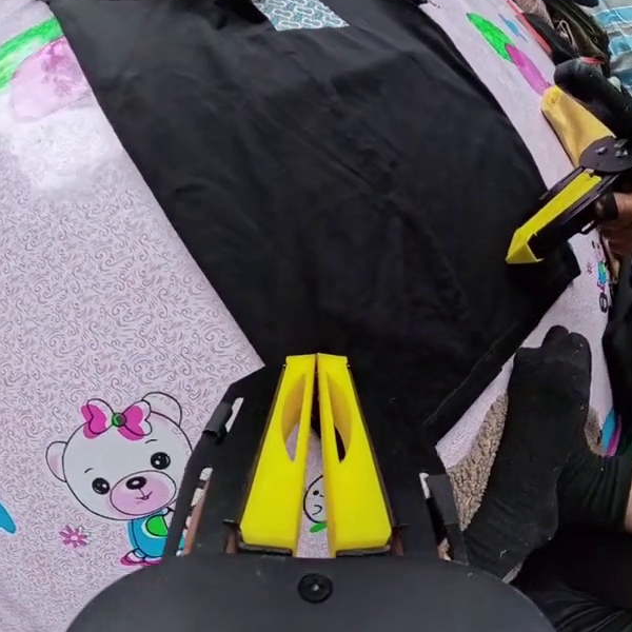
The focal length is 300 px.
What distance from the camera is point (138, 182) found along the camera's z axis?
18.7 centimetres

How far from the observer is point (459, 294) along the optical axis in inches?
10.51

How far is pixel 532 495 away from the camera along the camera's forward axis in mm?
201

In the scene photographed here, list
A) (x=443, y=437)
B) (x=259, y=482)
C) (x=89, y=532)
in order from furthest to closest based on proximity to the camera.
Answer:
(x=443, y=437) > (x=89, y=532) > (x=259, y=482)

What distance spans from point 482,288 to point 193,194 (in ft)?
0.907

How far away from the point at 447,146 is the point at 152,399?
361 mm

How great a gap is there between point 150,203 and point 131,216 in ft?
0.054

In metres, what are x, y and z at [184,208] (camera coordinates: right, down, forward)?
(-0.092, -0.080, 0.196)

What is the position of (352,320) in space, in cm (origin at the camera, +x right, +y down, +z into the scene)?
(2.8, 0.3, 22.8)

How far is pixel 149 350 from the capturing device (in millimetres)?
184

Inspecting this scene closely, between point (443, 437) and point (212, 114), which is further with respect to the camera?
point (443, 437)

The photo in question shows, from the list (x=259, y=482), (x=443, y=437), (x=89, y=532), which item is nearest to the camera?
(x=259, y=482)

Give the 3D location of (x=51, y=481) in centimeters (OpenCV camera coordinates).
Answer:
(-20.9, 12.0, 14.8)

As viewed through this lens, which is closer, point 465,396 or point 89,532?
point 89,532

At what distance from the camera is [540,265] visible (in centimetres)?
32.0

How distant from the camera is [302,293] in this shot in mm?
217

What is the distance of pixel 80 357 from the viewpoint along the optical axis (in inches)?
6.62

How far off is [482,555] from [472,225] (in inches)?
12.72

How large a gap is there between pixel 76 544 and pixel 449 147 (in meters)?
0.519

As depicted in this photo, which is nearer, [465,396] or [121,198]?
[121,198]

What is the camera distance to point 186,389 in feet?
0.623

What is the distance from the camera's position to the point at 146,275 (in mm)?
187

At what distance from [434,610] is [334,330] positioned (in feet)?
0.636
